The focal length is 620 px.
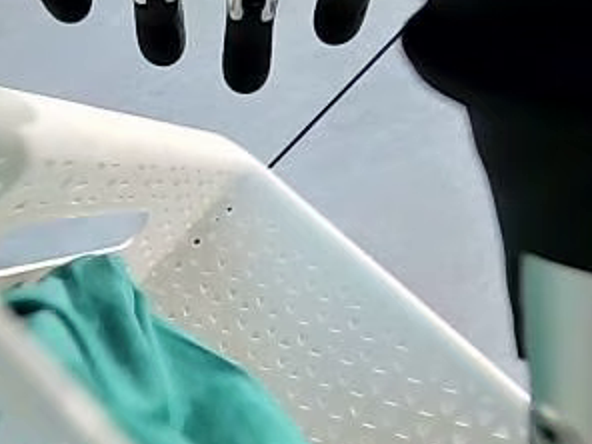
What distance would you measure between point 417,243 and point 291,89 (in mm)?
238

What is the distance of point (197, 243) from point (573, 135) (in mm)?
291

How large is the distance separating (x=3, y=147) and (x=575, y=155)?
163 mm

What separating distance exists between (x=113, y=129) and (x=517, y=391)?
0.706 ft

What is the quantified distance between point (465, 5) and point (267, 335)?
28.1cm

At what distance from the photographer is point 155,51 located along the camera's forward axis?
164mm

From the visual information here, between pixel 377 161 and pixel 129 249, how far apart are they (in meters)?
0.452

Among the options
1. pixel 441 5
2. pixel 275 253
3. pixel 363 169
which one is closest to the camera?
pixel 441 5

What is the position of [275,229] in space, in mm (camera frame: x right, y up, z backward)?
(-12, -4, -328)

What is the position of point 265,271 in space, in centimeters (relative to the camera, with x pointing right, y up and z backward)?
(-1.7, -2.6, -32.8)

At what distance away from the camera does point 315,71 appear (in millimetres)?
754

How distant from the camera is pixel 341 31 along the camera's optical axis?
0.158 m

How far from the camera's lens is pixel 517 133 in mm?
63

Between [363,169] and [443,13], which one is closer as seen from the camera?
[443,13]

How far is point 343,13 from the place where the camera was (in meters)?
0.151

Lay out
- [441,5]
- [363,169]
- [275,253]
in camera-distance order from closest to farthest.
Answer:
1. [441,5]
2. [275,253]
3. [363,169]

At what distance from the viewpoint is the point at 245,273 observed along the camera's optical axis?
0.330 metres

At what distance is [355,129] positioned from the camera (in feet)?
2.401

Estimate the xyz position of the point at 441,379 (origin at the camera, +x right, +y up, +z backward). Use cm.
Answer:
(6.7, -7.4, -30.9)

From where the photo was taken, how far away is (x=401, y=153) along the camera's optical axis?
2.350 feet

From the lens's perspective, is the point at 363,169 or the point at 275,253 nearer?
the point at 275,253

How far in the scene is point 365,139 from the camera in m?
0.726
